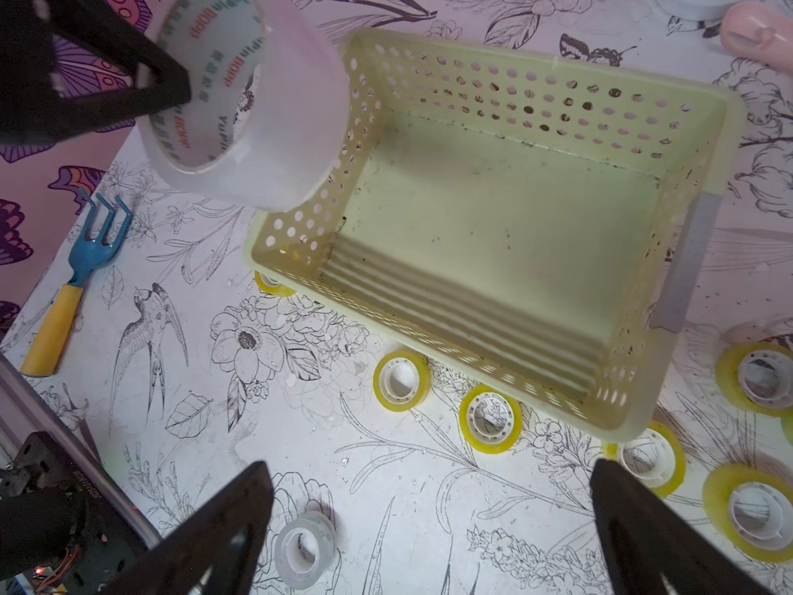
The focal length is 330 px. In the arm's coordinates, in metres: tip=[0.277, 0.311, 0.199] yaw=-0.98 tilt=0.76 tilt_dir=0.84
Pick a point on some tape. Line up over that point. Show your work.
Tape: pixel (757, 511)
Where the gripper would land: (487, 423)
Gap right in the picture: about 0.178 m
Gap up in the picture: about -0.048 m
Picture right, in the arm's axes = (cos(yaw), sin(yaw)) = (cos(-0.98), sin(-0.98)) = (0.557, -0.830)
Picture up, in the arm's axes = (-sin(yaw), cos(yaw)) = (0.830, 0.557)
Move = gap right * picture right + gap up * picture up = 0.178 * (0.557, -0.830) + (-0.048) * (0.830, 0.557) = (0.059, -0.174) m
Target = tip + move = (0.277, 0.311) + (0.059, -0.174) = (0.336, 0.137) m
Distance to move = sqrt(0.059^2 + (-0.174)^2) = 0.184 m
Lined up already (within 0.02 m)? 0.184 >= 0.02, so no
